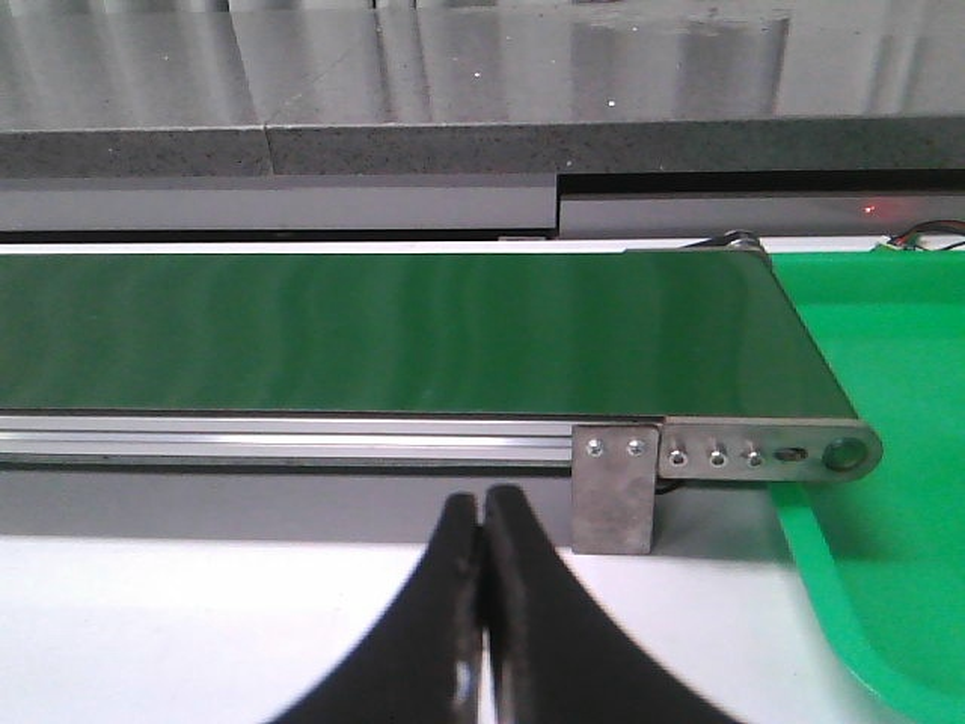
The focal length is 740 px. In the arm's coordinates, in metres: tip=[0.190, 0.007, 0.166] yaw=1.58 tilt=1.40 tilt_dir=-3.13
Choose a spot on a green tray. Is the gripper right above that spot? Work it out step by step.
Green tray: pixel (879, 539)
Spot straight below the gripper: below the picture
Error right in the picture ≈ 0.163 m
Error up in the picture ≈ 0.150 m
Picture right, in the arm's axes = (cos(yaw), sin(yaw)) = (cos(1.58), sin(1.58)) = (-0.009, 1.000)
Picture up, in the arm's axes = (-sin(yaw), cos(yaw)) = (-1.000, -0.009)
Move = error right × picture right + error up × picture up = 0.163 × (-0.009, 1.000) + 0.150 × (-1.000, -0.009) = (-0.151, 0.162) m
Goal = tip + move = (0.190, 0.007) + (-0.151, 0.162) = (0.039, 0.169) m
Distance to move = √((-0.151)² + 0.162²) = 0.221 m
Lined up (within 0.02 m)? 0.221 ≥ 0.02, so no
